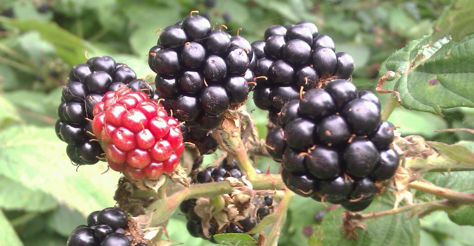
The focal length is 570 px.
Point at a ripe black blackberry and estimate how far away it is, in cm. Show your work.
Position in the image: (334, 145)
Edges: (286, 104), (377, 189)
Size in pixels = sqrt((377 - 286)^2 + (189 - 104)^2) = 125 px
Real size ≈ 2.1 cm
Depth = focal length * real size / size in pixels = 570 * 2.1 / 125 = 9.6 cm
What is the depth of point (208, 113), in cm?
11.5
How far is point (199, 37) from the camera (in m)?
0.115
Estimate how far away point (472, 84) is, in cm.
11.0
